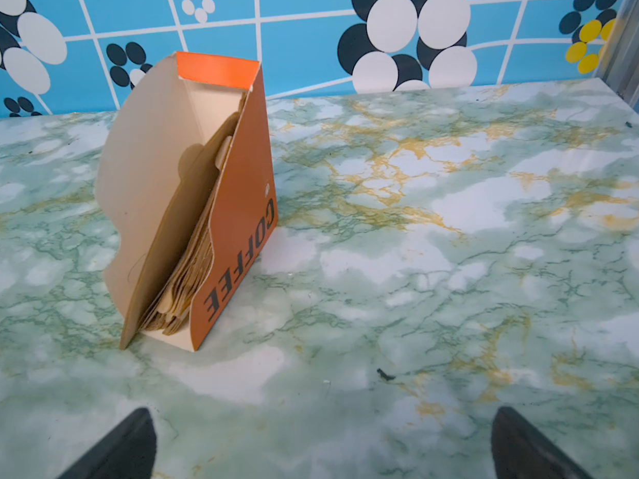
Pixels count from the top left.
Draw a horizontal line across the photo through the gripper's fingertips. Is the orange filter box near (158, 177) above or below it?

above

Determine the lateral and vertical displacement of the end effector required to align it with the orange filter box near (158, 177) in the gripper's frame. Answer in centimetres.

9.3 cm left, then 2.3 cm up

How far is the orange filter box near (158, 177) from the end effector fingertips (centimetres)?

16.1 cm

